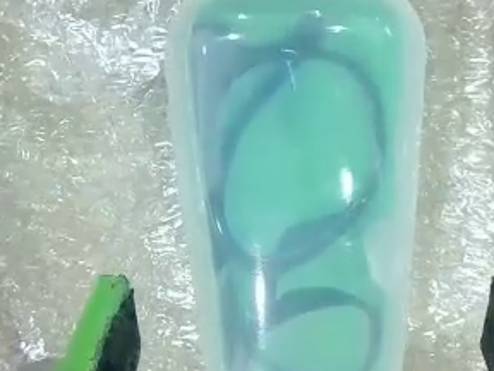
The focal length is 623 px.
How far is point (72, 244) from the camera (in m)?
0.20
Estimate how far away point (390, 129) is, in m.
0.16
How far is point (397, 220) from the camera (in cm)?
17.4
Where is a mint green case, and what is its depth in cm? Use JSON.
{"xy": [293, 148], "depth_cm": 15.6}
